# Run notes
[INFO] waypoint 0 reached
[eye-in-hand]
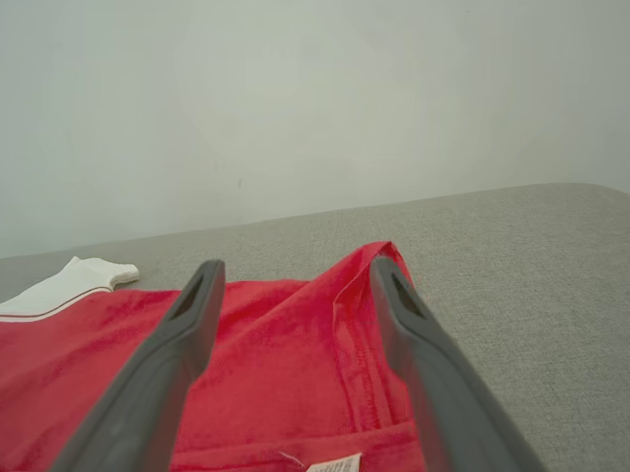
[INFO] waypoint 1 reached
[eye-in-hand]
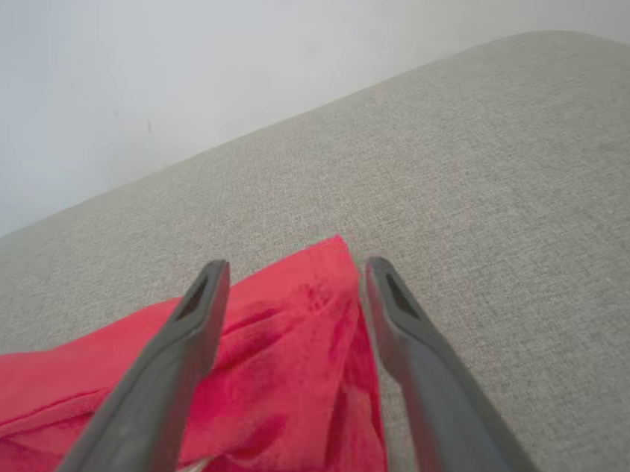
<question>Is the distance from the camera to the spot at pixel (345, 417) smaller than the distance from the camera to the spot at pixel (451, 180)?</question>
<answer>yes</answer>
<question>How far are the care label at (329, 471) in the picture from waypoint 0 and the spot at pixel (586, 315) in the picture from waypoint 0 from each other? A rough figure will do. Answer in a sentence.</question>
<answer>It's about 0.20 metres.</answer>
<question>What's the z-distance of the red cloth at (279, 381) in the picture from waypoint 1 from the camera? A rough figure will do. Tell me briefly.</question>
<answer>0.14 metres or so.</answer>
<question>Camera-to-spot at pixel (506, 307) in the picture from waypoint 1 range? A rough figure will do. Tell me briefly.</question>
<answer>Approximately 0.14 metres.</answer>
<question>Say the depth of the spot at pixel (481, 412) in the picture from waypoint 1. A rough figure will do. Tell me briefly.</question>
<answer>0.06 metres.</answer>
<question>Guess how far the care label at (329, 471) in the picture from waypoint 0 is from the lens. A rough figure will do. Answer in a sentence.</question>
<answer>I'd say 0.15 metres.</answer>
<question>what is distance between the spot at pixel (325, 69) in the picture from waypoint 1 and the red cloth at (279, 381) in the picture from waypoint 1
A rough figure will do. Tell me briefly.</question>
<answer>Around 0.49 metres, point to point.</answer>
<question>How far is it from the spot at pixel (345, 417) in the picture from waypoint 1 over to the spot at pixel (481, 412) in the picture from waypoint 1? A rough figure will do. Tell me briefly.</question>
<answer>Estimated: 0.08 metres.</answer>
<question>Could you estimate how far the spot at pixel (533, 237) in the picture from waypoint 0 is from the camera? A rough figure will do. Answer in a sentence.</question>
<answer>It's about 0.33 metres away.</answer>
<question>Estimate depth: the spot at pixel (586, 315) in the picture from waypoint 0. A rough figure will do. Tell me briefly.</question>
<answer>Depth: 0.24 metres.</answer>
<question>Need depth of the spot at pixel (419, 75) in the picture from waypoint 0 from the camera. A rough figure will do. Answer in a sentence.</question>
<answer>It's roughly 0.56 metres from the lens.</answer>
